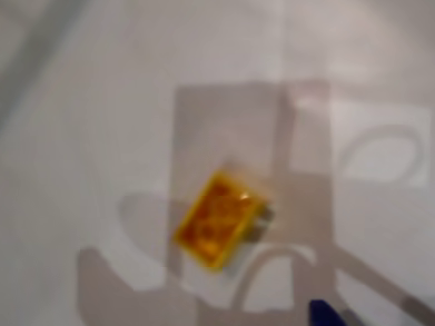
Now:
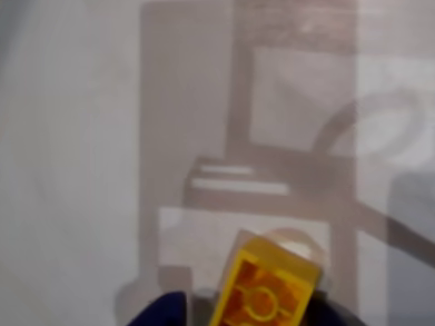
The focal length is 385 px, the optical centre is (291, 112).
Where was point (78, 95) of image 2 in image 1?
[105, 69]
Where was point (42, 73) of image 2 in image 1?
[83, 53]
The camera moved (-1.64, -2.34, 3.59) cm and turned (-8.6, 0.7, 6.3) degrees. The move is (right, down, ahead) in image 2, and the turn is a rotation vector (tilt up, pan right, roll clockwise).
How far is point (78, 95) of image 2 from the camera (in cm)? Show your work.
Same point in image 1: (105, 69)
Lens distortion: small
With the camera's turn undone = (105, 69) rotated by (8.6, -0.7, -6.3) degrees = (88, 31)
Shift in y = 31 - 95 = -64 px
Pixels from centre = 31 - 112 = -81 px
Depth = (focal length · move down - pixels from centre · move ahead) / shift = (385 · (-2.34) - (-81) · 3.59) / (-64) = (-900.9 - (-290.79)) / (-64) = -610.11 / (-64) = 9.5 cm
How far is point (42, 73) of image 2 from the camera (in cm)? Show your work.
Same point in image 1: (83, 53)
Lens distortion: small
With the camera's turn undone = (83, 53) rotated by (8.6, -0.7, -6.3) degrees = (62, 16)
Shift in y = 16 - 73 = -57 px
Pixels from centre = 16 - 112 = -96 px
Depth = (focal length · move down - pixels from centre · move ahead) / shift = (385 · (-2.34) - (-96) · 3.59) / (-57) = (-900.9 - (-344.64)) / (-57) = -556.26 / (-57) = 9.8 cm
